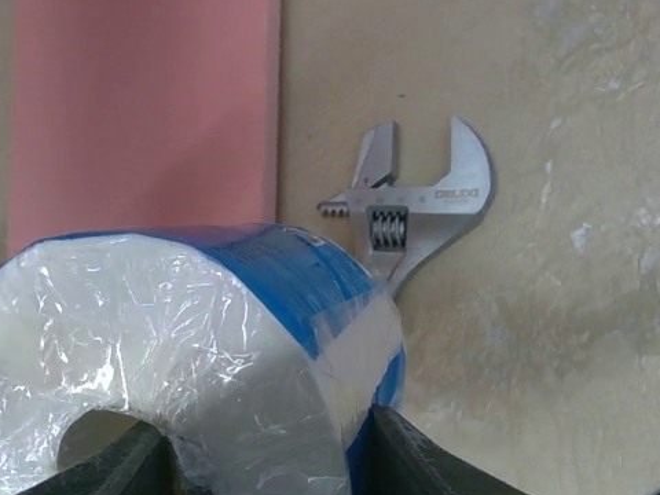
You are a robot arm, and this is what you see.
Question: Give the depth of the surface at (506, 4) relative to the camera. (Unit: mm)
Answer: 281 mm

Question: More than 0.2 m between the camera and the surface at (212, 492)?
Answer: no

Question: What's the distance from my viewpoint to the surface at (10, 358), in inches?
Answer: 5.1 in

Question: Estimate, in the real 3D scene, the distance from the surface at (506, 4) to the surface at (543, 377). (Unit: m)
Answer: 0.169 m

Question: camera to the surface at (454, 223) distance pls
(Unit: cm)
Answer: 27.2 cm

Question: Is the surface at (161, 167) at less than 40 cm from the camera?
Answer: yes

